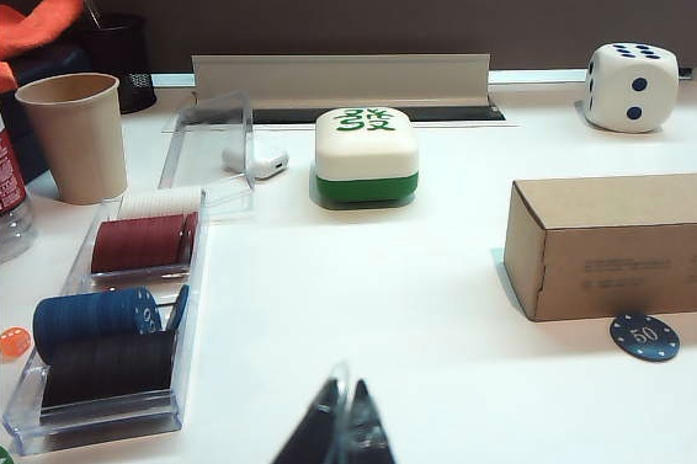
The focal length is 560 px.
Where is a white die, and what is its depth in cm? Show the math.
Location: (631, 85)
Edge pixels: (626, 132), (636, 44)
Size in pixels = sqrt((636 - 626)**2 + (132 - 44)**2) = 89 px
True size ~ 10.0 cm
Distance from the camera = focal length * true size / size in pixels = 560 * 10.0 / 89 = 62.9 cm
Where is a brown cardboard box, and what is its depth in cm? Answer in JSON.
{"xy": [653, 243], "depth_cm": 33.0}
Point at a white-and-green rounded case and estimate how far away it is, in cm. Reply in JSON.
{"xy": [366, 154], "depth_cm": 44.2}
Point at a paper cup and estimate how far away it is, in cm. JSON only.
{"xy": [75, 134], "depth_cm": 43.8}
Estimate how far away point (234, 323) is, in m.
0.342
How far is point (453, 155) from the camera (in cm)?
56.2
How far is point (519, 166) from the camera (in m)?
0.541
